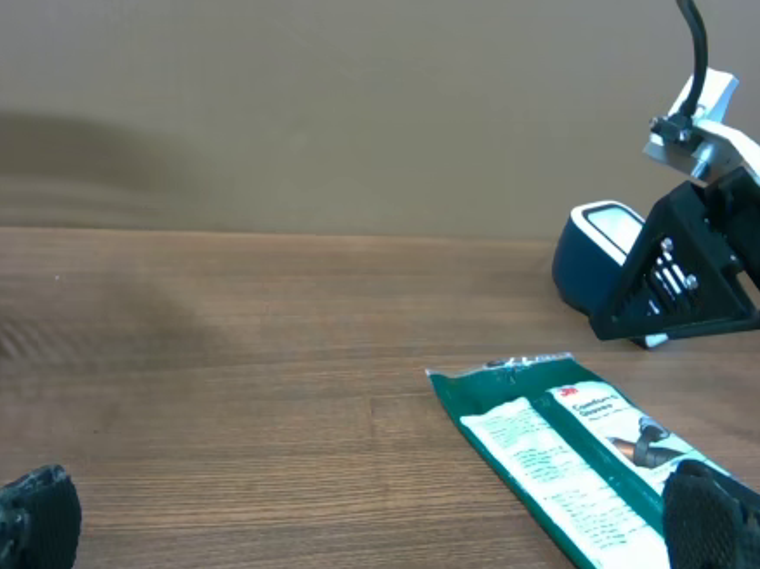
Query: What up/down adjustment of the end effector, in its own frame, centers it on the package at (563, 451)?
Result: 16.5 centimeters down
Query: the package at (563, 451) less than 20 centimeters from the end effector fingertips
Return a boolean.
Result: false
